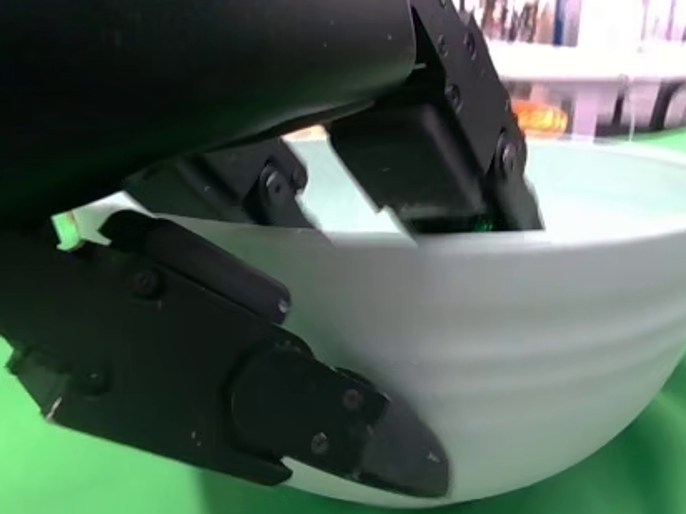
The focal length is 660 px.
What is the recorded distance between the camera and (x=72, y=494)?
0.714 feet

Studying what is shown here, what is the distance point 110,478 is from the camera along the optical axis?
224mm

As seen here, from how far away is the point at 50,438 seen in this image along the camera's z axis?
0.806 ft

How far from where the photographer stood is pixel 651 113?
5.677 feet

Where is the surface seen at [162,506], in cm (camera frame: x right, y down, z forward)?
(-5.6, 7.8, 21.2)

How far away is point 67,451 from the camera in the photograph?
9.38 inches

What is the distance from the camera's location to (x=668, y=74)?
1.304 m

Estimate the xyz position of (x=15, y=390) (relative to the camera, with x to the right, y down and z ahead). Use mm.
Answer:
(-129, 53, 276)

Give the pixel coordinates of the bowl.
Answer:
[566,308]

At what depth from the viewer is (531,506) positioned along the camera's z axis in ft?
0.649

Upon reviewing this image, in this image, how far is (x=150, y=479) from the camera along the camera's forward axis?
22.4 cm
